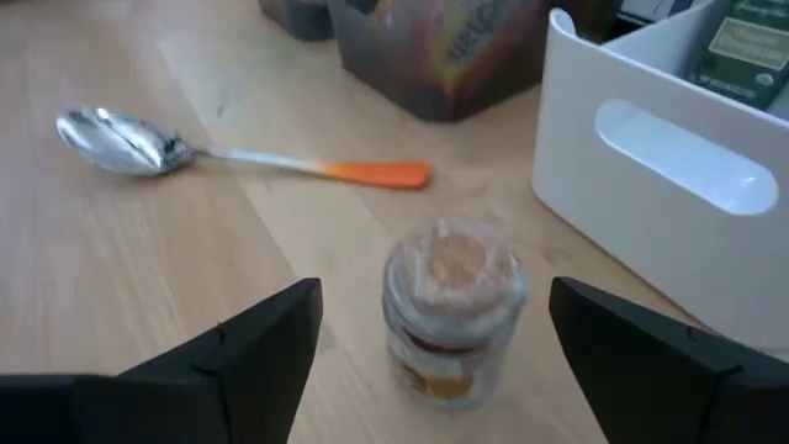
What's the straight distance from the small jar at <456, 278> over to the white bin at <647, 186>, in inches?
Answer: Estimated: 3 inches.
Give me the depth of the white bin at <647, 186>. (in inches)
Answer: Close to 5 inches.
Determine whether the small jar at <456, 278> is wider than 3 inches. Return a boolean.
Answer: False
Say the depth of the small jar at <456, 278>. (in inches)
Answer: Looks like 4 inches.
